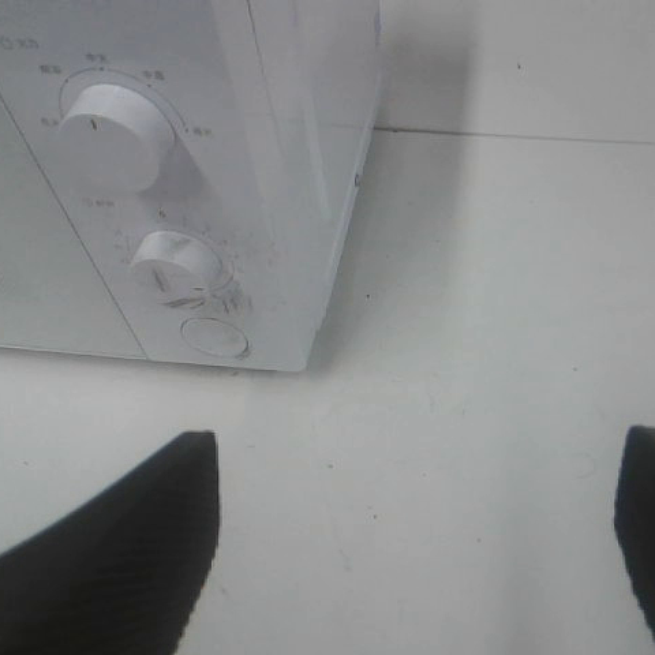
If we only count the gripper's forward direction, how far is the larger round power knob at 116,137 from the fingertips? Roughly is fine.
Approx. 154 millimeters.
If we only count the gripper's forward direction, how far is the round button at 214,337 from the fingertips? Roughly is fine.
Approx. 239 millimeters.
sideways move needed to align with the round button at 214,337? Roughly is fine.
About 105 millimeters left, I think.
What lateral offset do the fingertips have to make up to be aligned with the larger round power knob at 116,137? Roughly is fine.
From here, 106 millimeters left.
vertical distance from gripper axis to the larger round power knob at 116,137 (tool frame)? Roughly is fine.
Around 39 millimeters up, I think.
